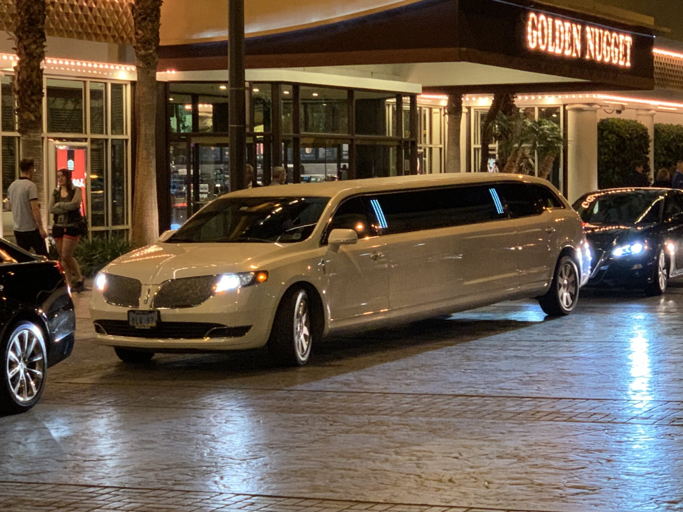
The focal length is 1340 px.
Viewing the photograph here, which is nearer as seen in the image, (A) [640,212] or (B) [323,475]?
(B) [323,475]

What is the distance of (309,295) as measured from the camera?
41.3 feet

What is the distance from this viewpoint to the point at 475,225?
14.9m

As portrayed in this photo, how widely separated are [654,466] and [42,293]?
5.00m

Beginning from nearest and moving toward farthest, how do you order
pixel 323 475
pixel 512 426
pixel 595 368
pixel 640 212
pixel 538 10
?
pixel 323 475, pixel 512 426, pixel 595 368, pixel 640 212, pixel 538 10

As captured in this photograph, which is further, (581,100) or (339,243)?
(581,100)

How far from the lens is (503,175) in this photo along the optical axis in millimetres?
15998

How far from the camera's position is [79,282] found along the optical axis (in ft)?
63.5

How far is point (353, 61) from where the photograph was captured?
76.5ft

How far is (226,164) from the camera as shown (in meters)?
26.9

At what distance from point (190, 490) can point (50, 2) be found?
17.5 m

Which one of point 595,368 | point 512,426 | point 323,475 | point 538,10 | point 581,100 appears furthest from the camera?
point 581,100

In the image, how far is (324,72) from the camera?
27048mm

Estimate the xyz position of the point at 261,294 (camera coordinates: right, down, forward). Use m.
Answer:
(-0.72, 0.35, 11.99)

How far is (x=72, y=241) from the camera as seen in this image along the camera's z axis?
18919 millimetres

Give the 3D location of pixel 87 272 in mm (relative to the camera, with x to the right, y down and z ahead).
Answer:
(-4159, 278, 21921)

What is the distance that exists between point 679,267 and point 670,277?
1.42ft

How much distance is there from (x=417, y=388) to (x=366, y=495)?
3.81 meters

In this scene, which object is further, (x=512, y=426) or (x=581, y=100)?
(x=581, y=100)

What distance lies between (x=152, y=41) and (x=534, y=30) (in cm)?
741

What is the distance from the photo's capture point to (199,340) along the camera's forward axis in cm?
1196

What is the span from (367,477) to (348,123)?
21.0m

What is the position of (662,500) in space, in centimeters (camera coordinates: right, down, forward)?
(171, 130, 712)
